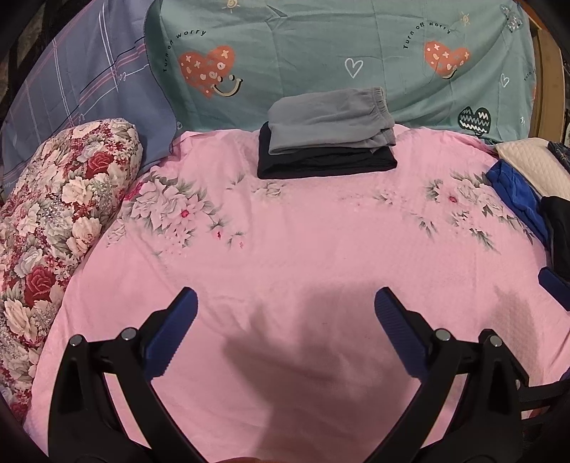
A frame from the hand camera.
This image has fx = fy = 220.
the spot at pixel x=191, y=49 / the pink floral sheet at x=285, y=249 distance: 500 millimetres
3D dist the teal heart-print cover at x=338, y=53 to the spot at pixel x=447, y=247: 442 millimetres
the teal heart-print cover at x=338, y=53 camera range: 361 millimetres
the spot at pixel x=135, y=98 distance from viewpoint: 392 millimetres
the pink floral sheet at x=285, y=249 depth estimate: 266 millimetres
the spot at pixel x=146, y=273 → the spot at pixel x=135, y=98 length: 458 millimetres
depth of the spot at pixel x=297, y=233: 281 millimetres
